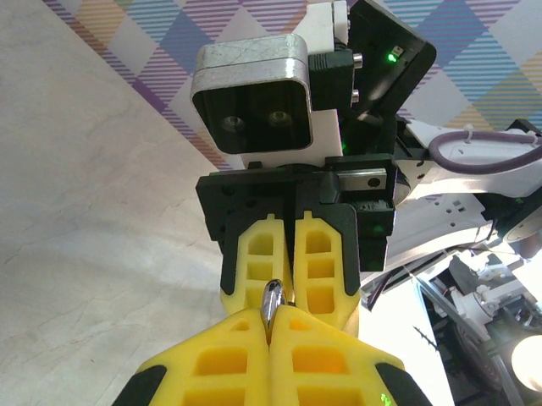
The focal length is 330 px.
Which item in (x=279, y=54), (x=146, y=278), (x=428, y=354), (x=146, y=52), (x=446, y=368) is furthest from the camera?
(x=446, y=368)

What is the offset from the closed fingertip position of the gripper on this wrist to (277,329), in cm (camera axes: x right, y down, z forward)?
(0.2, -0.6, -1.5)

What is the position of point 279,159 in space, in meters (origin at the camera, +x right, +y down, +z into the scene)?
(0.007, -0.023, 0.174)

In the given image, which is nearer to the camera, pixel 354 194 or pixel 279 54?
pixel 279 54

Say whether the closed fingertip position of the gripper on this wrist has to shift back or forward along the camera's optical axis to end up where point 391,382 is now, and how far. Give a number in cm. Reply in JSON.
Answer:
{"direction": "back", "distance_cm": 3.6}

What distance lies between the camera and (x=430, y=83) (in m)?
0.615

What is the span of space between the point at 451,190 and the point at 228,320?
1.004ft

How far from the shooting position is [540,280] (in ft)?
2.263

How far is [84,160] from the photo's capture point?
45.5 centimetres

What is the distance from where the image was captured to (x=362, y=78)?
0.635 feet

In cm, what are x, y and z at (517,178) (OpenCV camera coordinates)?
(25.7, -2.6, 33.6)

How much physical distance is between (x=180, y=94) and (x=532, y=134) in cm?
62.7

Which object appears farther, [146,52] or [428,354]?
[428,354]

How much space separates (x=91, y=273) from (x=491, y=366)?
187.8cm

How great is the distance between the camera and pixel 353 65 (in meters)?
0.118

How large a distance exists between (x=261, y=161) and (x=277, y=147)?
0.108ft

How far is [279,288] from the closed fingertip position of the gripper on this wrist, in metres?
0.012

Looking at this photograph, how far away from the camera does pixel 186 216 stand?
532 millimetres

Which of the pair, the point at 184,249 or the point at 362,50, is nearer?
the point at 362,50

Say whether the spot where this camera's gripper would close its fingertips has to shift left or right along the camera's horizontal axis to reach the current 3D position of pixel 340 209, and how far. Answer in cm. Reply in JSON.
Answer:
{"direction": "right", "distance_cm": 3.1}

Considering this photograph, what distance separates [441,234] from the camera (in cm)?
40.5

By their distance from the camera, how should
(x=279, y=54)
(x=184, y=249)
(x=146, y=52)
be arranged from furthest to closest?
(x=146, y=52)
(x=184, y=249)
(x=279, y=54)

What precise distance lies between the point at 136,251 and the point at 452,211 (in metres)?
0.402

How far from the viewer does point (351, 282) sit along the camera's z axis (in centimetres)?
12.6

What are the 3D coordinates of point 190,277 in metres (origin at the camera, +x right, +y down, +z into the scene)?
(-0.104, 0.101, 0.456)

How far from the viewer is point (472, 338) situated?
1213 millimetres

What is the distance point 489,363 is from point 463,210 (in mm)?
1588
